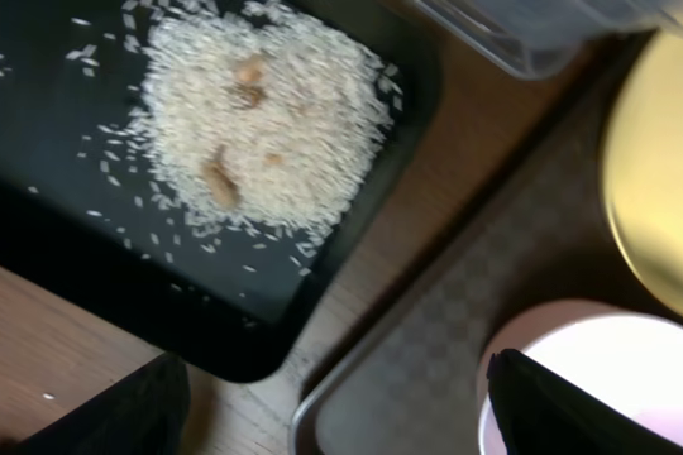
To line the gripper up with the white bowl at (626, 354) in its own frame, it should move 15 cm right and 8 cm down.
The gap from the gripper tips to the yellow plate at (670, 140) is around 22 cm.
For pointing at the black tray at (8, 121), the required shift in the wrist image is up.
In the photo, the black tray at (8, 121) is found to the left of the gripper.
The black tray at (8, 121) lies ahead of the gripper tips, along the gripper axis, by 15 cm.
